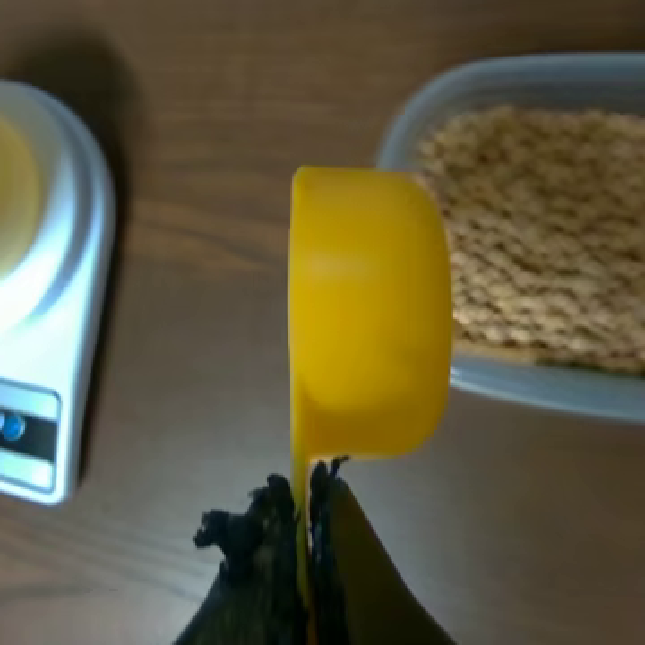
I need the length of the yellow scoop at 371,314. Tell me briefly. Answer: Best guess, 0.051 meters.
Edge to edge, how wide is the yellow scoop at 371,314? Tell me briefly. Answer: Approximately 0.028 meters.
How far away does the yellow scoop at 371,314 sit from the point where this was shot? Tell me briefly. Answer: 0.096 meters, roughly.
